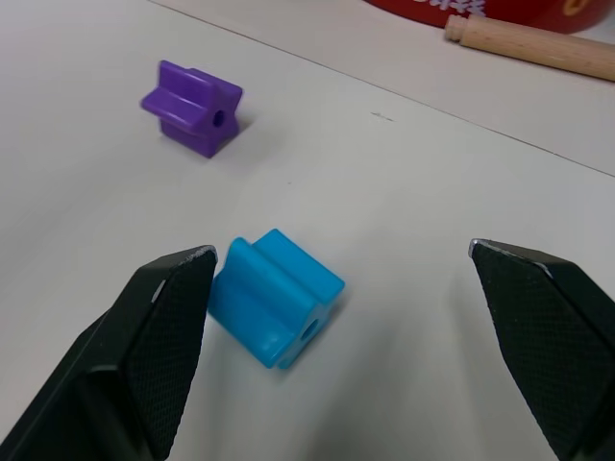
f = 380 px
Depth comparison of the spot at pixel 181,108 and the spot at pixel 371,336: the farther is the spot at pixel 181,108.
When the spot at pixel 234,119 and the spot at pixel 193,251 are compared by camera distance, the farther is the spot at pixel 234,119.
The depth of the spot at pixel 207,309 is one hundred millimetres.
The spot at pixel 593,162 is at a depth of one hundred seventy-eight millimetres.
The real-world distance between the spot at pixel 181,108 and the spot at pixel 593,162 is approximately one hundred ninety millimetres.
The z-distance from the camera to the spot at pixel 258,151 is one hundred sixty-nine millimetres.
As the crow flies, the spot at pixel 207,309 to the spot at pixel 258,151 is eighty-nine millimetres.
